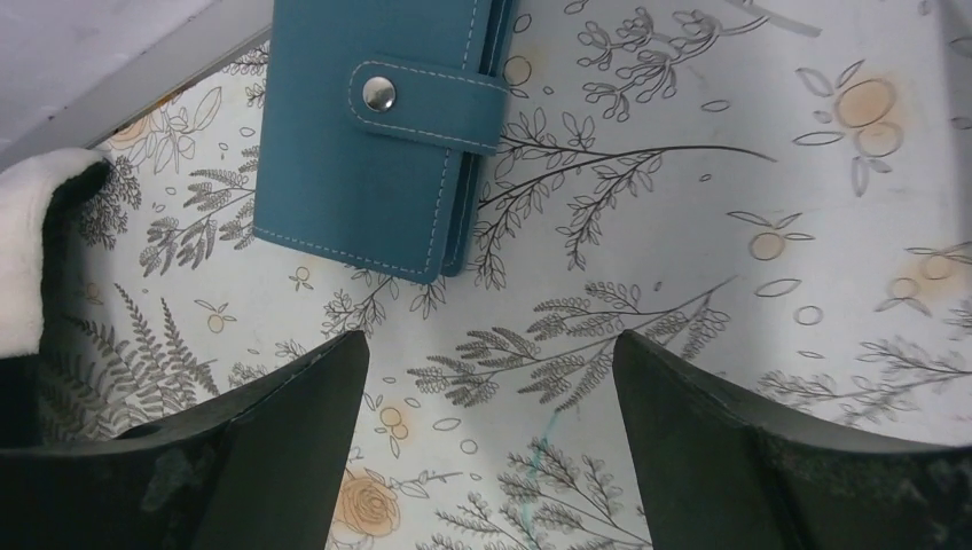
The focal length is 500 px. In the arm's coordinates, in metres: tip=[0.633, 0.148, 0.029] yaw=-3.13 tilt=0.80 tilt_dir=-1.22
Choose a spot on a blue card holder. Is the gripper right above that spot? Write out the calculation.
Blue card holder: pixel (386, 105)
Spot straight below the gripper: (506, 328)
Offset right in the image ≈ -0.027 m
Offset up in the image ≈ 0.069 m
Image right, in the arm's axes = (cos(yaw), sin(yaw)) = (cos(-3.13), sin(-3.13)) = (-1.000, -0.012)
Image up, in the arm's axes = (-sin(yaw), cos(yaw)) = (0.012, -1.000)
Move = offset right × image right + offset up × image up = -0.027 × (-1.000, -0.012) + 0.069 × (0.012, -1.000) = (0.028, -0.069) m
Target = tip + move = (0.633, 0.148) + (0.028, -0.069) = (0.661, 0.079) m
Distance to move = √(0.028² + (-0.069)²) = 0.074 m
Lined up (within 0.02 m)? 0.074 ≥ 0.02, so no
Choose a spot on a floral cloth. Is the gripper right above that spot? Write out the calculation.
Floral cloth: pixel (723, 205)
Spot straight below the gripper: (506, 328)
Offset right in the image ≈ 0.064 m
Offset up in the image ≈ 0.040 m
Image right, in the arm's axes = (cos(yaw), sin(yaw)) = (cos(-3.13), sin(-3.13)) = (-1.000, -0.012)
Image up, in the arm's axes = (-sin(yaw), cos(yaw)) = (0.012, -1.000)
Move = offset right × image right + offset up × image up = 0.064 × (-1.000, -0.012) + 0.040 × (0.012, -1.000) = (-0.064, -0.041) m
Target = tip + move = (0.633, 0.148) + (-0.064, -0.041) = (0.569, 0.107) m
Distance to move = √((-0.064)² + (-0.041)²) = 0.076 m
Lined up (within 0.02 m)? 0.076 ≥ 0.02, so no
